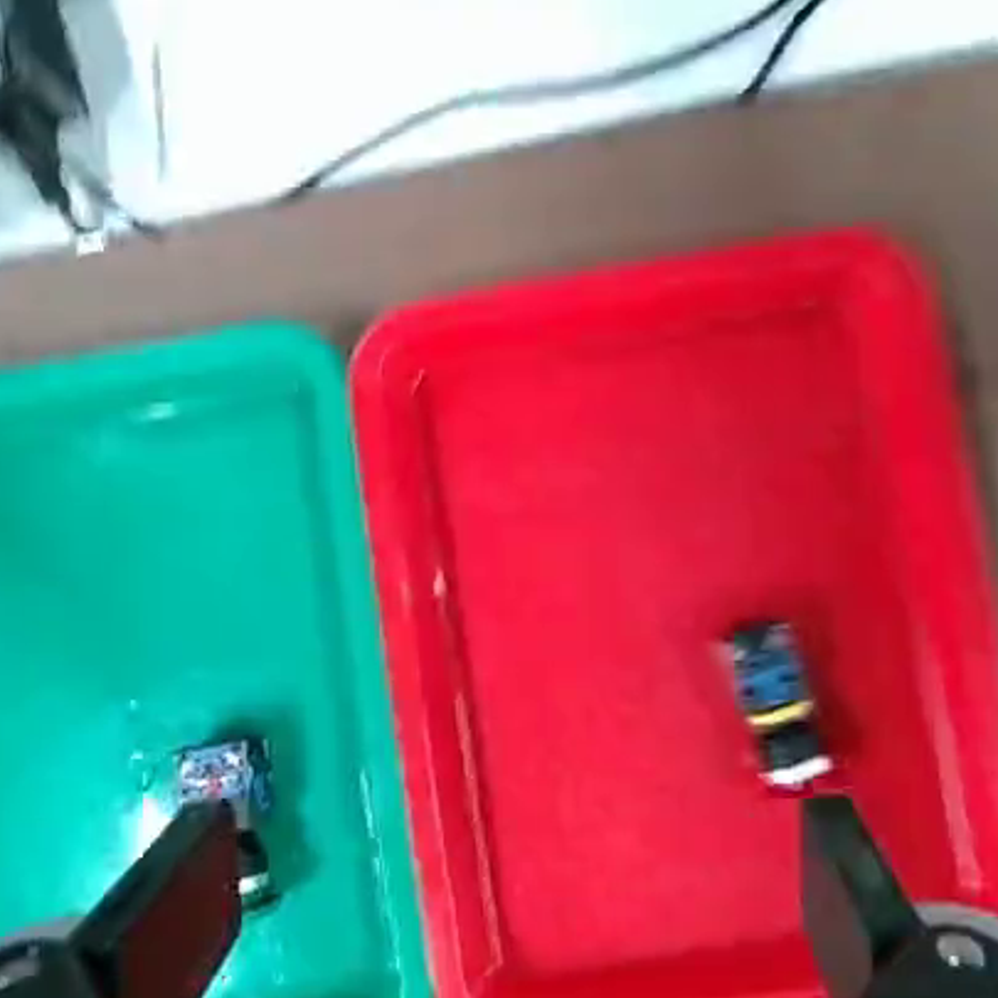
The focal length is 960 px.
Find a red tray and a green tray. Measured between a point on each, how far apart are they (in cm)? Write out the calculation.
Red tray: pixel (622, 464), depth: about 45.2 cm
Green tray: pixel (92, 563), depth: about 46.2 cm
Difference across the image: about 26.2 cm
Depth difference = 46.2 - 45.2 = 1.0 cm
Straight-line distance = sqrt(difference across the image^2 + depth difference^2) = sqrt(26.2^2 + 1.0^2) = 26.2 cm
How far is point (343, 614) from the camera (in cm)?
44.9
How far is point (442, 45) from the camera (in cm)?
48.1
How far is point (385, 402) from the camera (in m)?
0.44
